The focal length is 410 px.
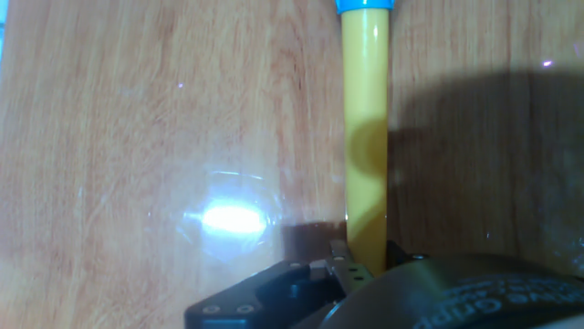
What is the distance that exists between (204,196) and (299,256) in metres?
0.074

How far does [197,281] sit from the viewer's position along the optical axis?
269 millimetres

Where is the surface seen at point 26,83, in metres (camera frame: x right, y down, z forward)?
(-0.180, -0.055, 0.274)

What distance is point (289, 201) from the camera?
272mm

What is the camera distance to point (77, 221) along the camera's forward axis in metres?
0.270

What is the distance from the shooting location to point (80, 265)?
0.269 m

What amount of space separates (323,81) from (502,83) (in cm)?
12.0

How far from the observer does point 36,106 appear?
273 mm

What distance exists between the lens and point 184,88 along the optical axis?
0.275m

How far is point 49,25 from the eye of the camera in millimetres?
275

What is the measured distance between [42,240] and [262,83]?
0.577 ft

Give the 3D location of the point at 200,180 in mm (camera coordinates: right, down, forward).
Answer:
(-64, 9, 272)

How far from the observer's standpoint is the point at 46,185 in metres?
0.271

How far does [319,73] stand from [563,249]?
0.198 m

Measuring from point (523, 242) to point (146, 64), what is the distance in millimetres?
275

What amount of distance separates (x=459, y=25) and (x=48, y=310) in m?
0.329

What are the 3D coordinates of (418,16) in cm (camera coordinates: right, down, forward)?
(8.1, -10.0, 27.9)

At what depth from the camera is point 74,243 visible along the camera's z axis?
26.9cm
